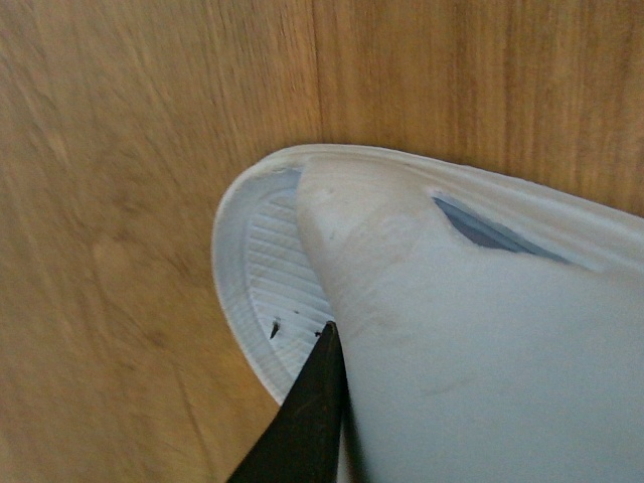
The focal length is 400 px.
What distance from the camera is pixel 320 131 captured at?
0.127 meters

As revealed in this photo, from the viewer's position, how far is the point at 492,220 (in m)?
0.095

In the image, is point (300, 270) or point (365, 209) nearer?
point (365, 209)

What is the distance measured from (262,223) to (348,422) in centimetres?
8.2

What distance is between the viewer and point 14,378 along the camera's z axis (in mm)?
287

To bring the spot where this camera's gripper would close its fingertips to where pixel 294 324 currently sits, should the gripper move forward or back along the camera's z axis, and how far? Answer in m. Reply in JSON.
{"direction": "forward", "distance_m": 0.041}

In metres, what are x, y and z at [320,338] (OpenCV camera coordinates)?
(0.000, 0.018, 0.077)

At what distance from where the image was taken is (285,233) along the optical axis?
12.7 cm

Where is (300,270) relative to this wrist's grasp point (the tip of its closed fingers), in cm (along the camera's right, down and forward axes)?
(-1.6, -1.4, 2.5)

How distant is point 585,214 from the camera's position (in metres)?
0.094

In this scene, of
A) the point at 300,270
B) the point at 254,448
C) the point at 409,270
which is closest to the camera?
the point at 254,448

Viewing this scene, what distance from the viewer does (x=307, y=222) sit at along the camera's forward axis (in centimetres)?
10.8

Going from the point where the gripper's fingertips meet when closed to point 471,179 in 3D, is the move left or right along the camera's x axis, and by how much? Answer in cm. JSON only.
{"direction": "right", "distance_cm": 2.8}

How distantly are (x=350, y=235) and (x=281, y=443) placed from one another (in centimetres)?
4.8

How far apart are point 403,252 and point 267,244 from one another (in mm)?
60

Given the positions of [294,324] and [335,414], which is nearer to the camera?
[335,414]

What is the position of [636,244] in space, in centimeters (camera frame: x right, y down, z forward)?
(7.1, -0.1, 9.0)

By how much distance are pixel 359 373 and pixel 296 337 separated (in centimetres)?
7.3

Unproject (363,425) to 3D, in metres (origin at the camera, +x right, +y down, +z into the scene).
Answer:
(0.008, 0.033, 0.073)

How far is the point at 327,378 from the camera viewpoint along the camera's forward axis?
7.2 centimetres

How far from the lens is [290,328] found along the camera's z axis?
0.477 feet

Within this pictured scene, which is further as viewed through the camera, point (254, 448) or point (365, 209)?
point (365, 209)

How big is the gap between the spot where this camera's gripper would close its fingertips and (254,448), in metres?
0.047

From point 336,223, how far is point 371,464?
0.052m

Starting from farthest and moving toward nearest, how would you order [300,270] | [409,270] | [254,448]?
[300,270] > [409,270] > [254,448]

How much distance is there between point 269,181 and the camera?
0.126 metres
